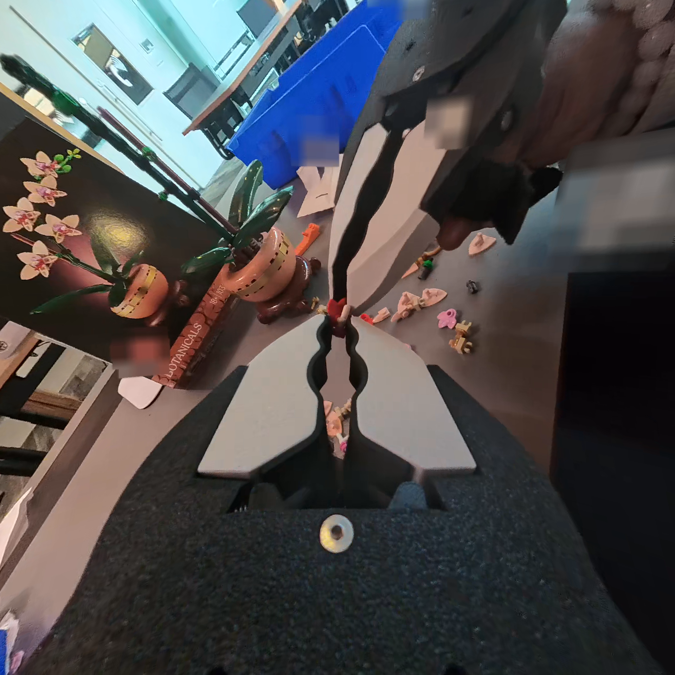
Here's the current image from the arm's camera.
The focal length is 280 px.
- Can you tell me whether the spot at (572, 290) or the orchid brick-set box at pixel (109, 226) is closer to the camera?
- the spot at (572, 290)
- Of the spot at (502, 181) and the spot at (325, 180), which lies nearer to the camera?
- the spot at (502, 181)
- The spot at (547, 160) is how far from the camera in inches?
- 5.6 in
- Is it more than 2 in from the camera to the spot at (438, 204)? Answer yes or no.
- yes
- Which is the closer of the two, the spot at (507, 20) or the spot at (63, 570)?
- the spot at (507, 20)
